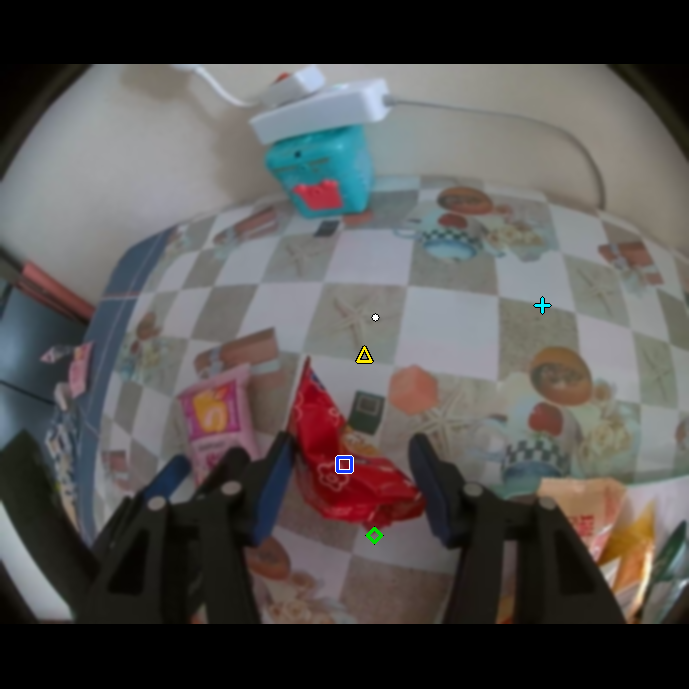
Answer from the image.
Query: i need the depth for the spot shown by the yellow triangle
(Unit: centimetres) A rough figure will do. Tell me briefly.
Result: Looks like 18 centimetres.
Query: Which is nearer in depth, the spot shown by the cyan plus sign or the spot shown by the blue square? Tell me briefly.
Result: The spot shown by the blue square is closer.
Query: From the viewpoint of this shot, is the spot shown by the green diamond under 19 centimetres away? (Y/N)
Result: Y.
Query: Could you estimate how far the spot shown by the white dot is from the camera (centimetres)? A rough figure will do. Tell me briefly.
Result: Its depth is about 18 centimetres.
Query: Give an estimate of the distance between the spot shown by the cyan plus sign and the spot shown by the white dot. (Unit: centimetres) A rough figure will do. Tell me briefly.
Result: About 13 centimetres.
